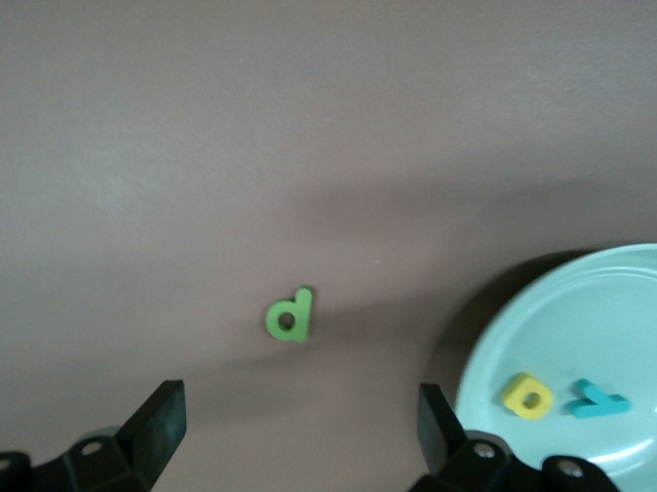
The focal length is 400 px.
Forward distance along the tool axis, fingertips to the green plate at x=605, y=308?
0.068 m
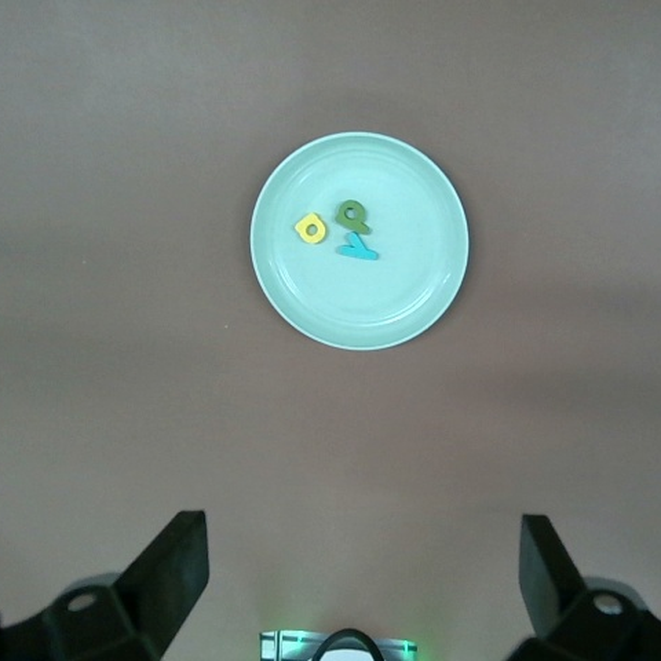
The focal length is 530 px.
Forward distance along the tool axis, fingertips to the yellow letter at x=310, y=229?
0.352 m
